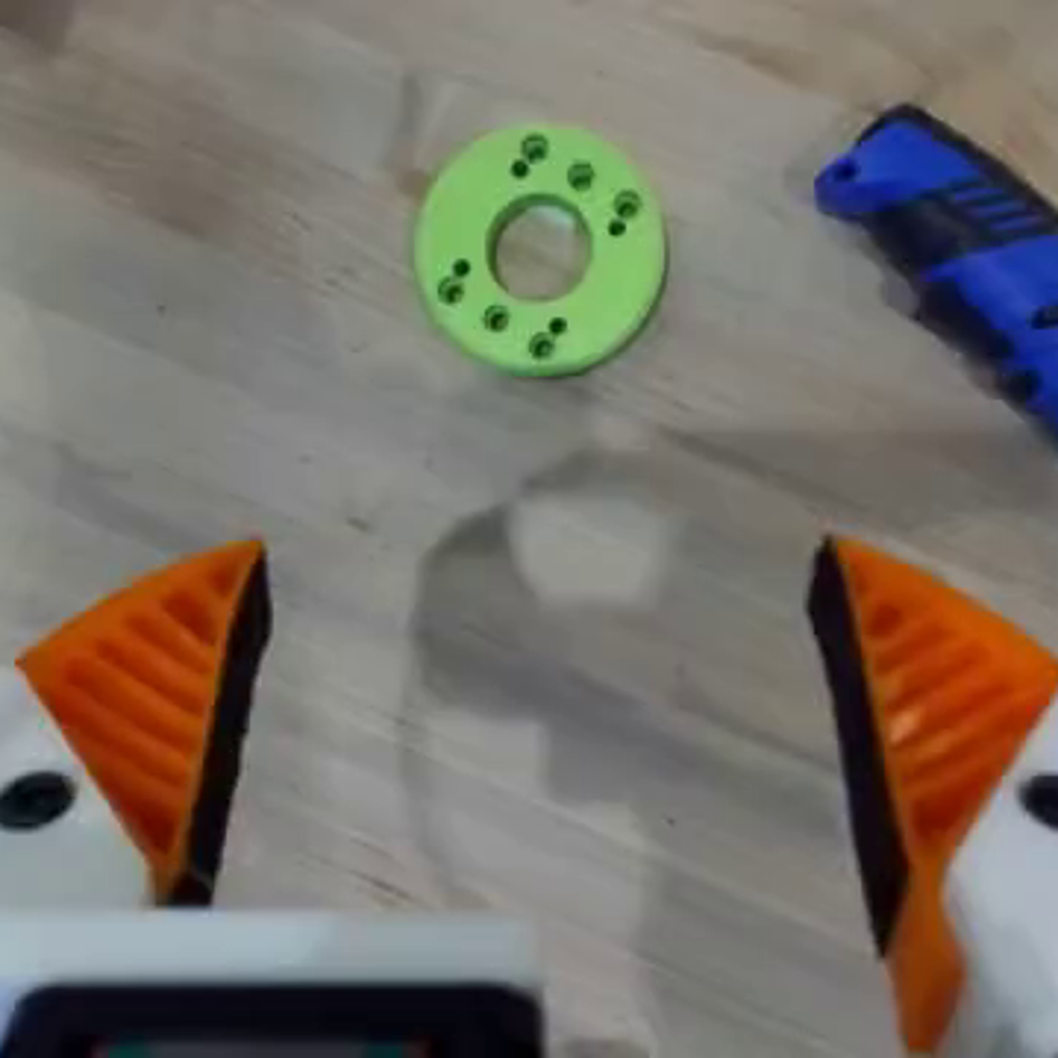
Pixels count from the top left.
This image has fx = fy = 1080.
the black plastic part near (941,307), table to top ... 0.036m
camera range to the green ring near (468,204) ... 0.379m
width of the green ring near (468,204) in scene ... 0.088m
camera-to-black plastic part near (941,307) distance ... 0.363m
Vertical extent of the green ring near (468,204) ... 0.022m
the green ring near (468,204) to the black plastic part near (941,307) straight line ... 0.166m
